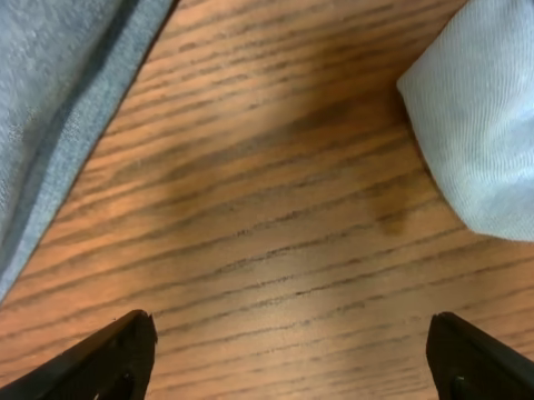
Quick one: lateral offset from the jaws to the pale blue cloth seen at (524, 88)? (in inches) Right: 2.4 in.
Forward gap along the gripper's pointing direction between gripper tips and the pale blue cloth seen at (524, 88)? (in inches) 1.0 in.
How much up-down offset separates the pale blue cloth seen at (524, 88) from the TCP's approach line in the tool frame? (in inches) Up: 2.3 in.
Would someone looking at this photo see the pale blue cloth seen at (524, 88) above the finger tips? Yes.
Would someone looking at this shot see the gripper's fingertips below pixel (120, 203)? Yes.
